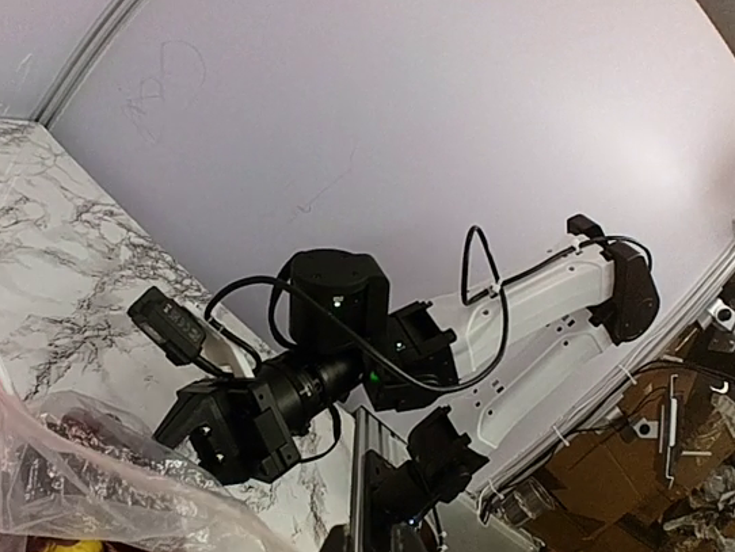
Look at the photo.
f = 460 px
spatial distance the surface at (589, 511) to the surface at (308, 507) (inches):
96.2
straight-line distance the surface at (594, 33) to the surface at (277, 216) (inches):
22.7
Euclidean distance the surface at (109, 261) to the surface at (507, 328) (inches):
17.6
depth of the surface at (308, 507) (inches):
16.6
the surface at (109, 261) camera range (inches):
19.2
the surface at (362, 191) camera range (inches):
25.7
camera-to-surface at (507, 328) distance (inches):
14.7
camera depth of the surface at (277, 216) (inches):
26.0
